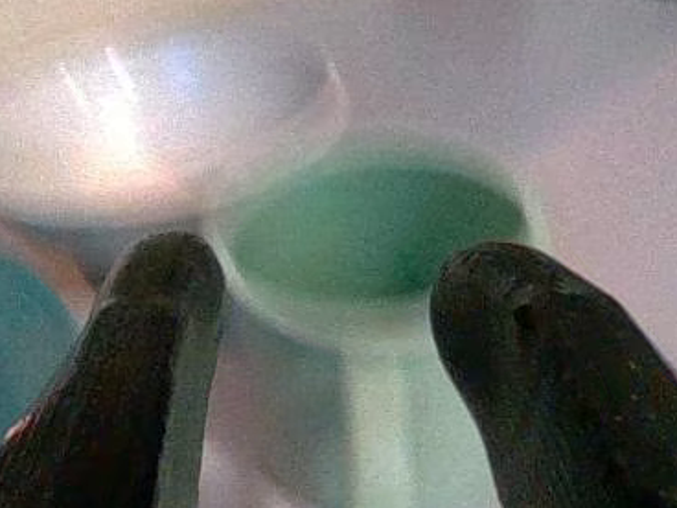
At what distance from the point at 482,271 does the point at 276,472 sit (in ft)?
0.47

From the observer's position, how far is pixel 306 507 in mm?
205

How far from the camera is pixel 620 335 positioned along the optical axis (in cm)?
7.5

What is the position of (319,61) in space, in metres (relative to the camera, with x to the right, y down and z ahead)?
(-0.008, -0.079, 0.301)

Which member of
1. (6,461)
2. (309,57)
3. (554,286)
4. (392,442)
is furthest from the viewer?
(309,57)

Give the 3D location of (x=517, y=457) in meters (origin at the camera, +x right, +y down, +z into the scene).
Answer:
(0.019, 0.021, 0.081)

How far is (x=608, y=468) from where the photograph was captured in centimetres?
6.4

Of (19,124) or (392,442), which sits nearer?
(392,442)

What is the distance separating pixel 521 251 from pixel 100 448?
0.06 meters

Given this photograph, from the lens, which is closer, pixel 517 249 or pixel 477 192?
pixel 517 249

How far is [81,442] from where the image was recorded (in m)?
0.06

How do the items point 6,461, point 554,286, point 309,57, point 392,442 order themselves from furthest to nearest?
point 309,57 > point 392,442 > point 554,286 > point 6,461

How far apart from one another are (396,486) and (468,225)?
2.84 inches

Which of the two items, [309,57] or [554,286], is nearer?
[554,286]

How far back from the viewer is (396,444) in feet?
0.59

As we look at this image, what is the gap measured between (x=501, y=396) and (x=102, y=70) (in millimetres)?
302

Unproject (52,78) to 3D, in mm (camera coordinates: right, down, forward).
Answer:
(-131, -80, 328)

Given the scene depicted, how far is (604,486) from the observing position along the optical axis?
0.06 metres

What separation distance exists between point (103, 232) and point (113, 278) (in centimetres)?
16.4

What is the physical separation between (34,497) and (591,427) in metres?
0.05

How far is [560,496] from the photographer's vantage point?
0.07 meters

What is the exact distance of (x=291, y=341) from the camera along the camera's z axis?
0.16m

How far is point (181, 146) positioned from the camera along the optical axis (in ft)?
1.13
